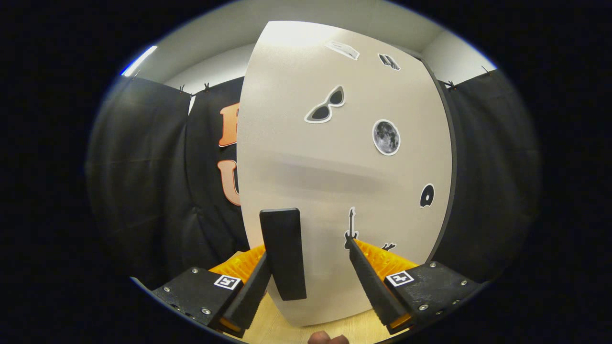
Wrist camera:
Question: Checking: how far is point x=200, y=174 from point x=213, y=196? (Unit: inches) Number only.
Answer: 7.1

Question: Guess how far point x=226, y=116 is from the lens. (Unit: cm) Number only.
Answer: 73.7

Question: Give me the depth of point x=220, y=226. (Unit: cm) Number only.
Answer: 80.4

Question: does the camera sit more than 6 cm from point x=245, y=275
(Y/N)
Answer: Y

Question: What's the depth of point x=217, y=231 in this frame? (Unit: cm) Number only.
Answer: 79.9

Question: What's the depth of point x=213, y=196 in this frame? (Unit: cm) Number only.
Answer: 78.8

